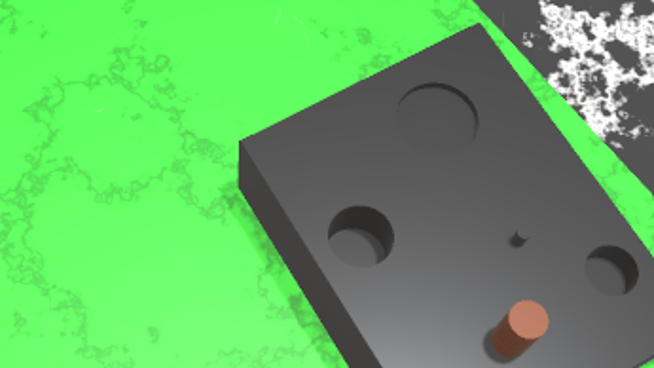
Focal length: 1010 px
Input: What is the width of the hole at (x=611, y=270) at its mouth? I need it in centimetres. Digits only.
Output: 1.9
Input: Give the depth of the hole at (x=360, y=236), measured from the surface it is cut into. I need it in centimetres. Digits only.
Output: 2.2
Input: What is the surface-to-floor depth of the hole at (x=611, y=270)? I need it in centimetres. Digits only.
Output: 1.2
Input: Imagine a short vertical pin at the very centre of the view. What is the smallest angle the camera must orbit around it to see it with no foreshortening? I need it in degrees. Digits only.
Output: 65
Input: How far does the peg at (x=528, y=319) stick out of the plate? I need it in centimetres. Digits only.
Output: 2.3
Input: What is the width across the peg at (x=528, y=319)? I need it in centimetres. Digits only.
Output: 1.3
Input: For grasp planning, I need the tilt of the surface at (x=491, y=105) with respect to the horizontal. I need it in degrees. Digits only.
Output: 0
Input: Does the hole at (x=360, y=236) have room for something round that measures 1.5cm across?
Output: yep
